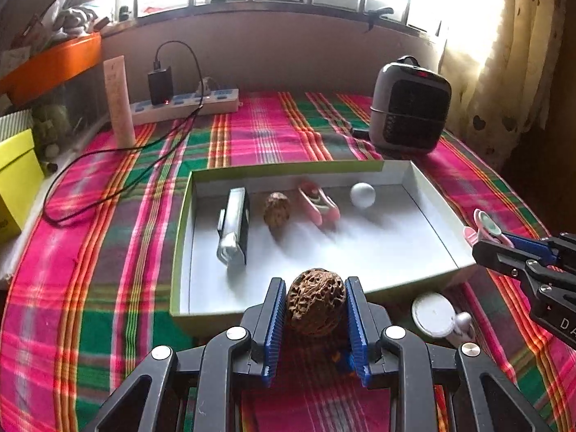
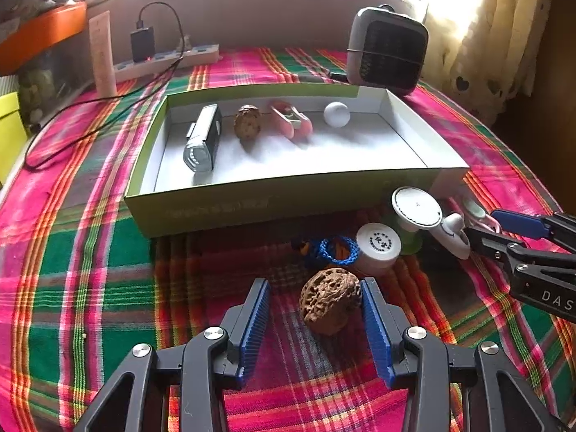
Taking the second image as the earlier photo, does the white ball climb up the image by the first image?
no

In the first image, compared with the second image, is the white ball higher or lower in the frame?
lower

